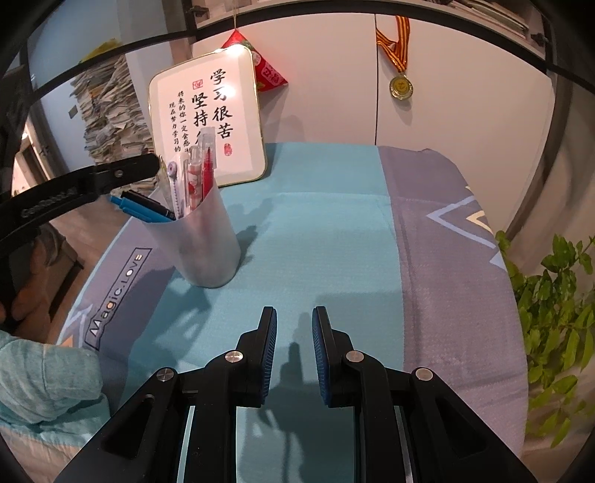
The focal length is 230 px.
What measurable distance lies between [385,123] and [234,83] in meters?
0.397

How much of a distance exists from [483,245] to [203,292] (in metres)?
0.336

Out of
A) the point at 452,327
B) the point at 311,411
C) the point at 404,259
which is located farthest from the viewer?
the point at 404,259

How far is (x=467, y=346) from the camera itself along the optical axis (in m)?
0.150

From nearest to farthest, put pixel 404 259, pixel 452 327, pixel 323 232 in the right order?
pixel 452 327 < pixel 404 259 < pixel 323 232

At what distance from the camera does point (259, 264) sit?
9.41 inches

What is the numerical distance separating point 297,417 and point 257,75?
0.615 meters

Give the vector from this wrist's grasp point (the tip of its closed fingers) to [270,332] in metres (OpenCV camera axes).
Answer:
(-0.013, -0.001, -0.029)

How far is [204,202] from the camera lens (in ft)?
0.547

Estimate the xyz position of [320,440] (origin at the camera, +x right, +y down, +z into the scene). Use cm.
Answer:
(1.8, 13.5, 12.5)

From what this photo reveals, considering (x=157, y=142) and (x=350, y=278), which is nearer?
(x=350, y=278)

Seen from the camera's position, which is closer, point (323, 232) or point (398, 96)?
point (323, 232)

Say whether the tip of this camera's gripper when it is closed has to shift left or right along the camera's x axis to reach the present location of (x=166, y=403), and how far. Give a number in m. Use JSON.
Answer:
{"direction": "left", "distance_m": 0.041}

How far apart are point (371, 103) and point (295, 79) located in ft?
0.662

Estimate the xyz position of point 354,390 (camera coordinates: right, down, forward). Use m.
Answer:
(0.019, 0.044, 0.062)

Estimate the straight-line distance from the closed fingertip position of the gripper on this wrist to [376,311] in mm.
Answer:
93

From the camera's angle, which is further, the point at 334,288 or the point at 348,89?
the point at 348,89

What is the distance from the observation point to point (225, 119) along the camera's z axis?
0.976 feet

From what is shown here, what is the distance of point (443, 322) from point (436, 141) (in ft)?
1.706

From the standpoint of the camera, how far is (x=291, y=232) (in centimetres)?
26.4

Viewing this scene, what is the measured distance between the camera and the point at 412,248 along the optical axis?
0.228m

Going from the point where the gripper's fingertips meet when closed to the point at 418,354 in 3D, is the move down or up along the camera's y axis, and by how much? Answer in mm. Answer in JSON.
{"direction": "down", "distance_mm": 47}

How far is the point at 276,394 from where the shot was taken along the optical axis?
0.500 ft

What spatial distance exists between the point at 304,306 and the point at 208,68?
0.379 metres

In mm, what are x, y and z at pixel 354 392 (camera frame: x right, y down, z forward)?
(19, 44, 62)

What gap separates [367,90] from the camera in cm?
43.4

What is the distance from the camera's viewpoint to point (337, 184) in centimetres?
31.7
